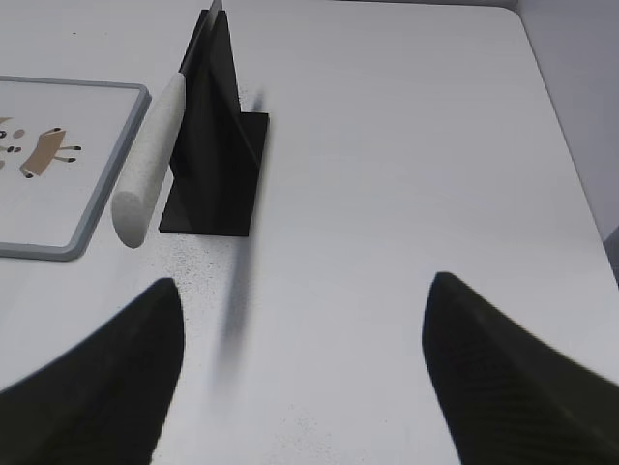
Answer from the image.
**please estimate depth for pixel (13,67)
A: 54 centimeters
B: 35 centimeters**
A: 54 centimeters

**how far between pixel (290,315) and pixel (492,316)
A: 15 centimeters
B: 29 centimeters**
B: 29 centimeters

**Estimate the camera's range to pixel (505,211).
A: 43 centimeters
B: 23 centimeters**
A: 43 centimeters

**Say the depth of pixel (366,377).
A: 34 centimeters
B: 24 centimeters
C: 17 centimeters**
A: 34 centimeters

